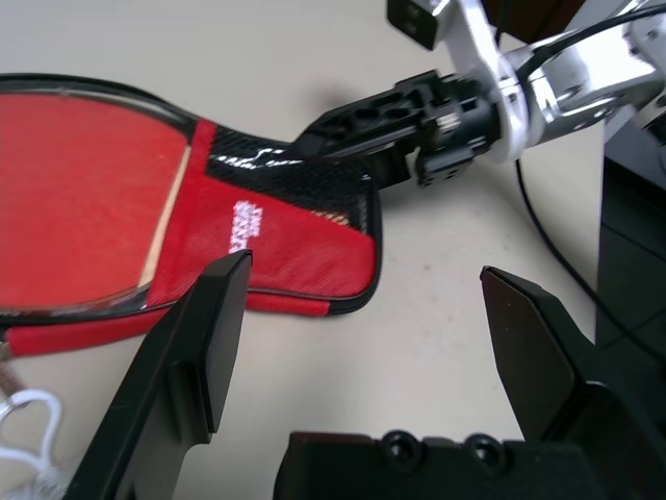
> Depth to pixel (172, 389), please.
Depth: 77 mm.
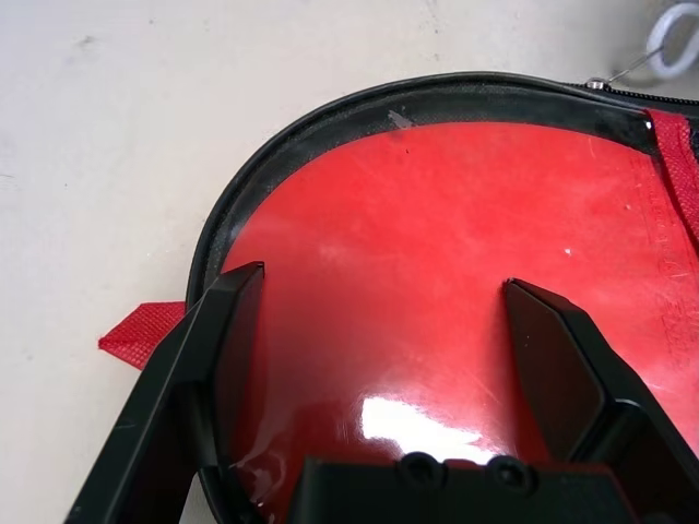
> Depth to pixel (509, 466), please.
Depth: 61 mm.
